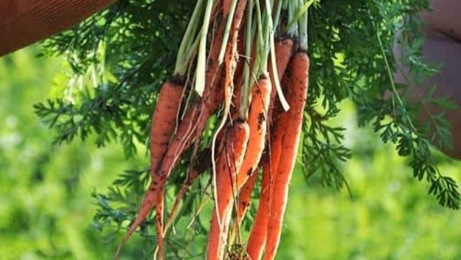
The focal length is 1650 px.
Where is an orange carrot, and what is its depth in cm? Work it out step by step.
Position in the image: (159, 141)
Edges: (116, 256), (174, 77)
Apparent span = √((174 - 116)² + (256 - 77)²) = 188 px
Real span ≈ 16.0 cm
Distance = focal length × real span / apparent span = 1650 × 16.0 / 188 = 140.4 cm
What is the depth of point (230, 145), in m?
1.369
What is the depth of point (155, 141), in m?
1.412
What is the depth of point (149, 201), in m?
1.410
